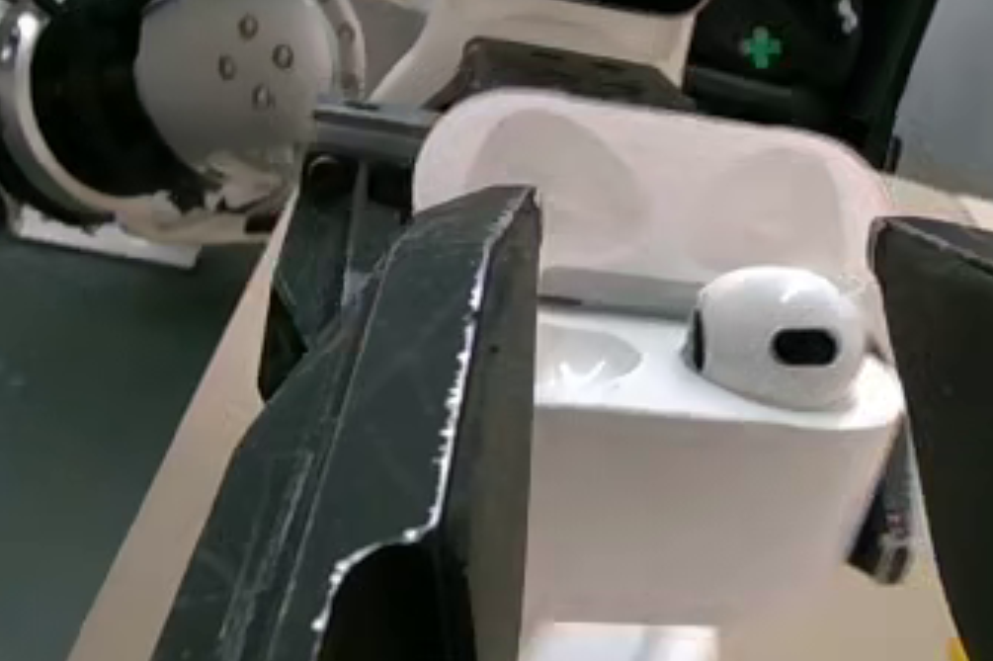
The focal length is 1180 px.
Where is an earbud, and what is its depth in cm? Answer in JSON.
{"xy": [778, 333], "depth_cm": 11.6}
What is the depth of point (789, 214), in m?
0.138
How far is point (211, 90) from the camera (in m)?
0.289
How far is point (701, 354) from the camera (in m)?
0.121
